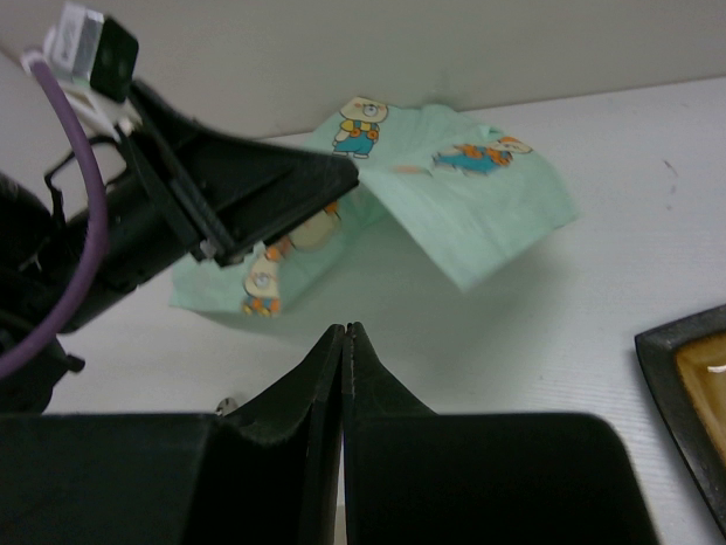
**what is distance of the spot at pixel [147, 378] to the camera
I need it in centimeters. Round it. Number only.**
55

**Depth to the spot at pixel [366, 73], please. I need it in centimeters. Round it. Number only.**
58

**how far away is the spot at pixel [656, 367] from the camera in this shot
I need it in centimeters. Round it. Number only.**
34

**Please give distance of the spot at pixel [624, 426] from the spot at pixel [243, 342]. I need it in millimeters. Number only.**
383

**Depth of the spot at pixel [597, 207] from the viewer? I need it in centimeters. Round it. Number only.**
45

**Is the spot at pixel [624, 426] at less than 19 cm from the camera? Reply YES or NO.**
NO.

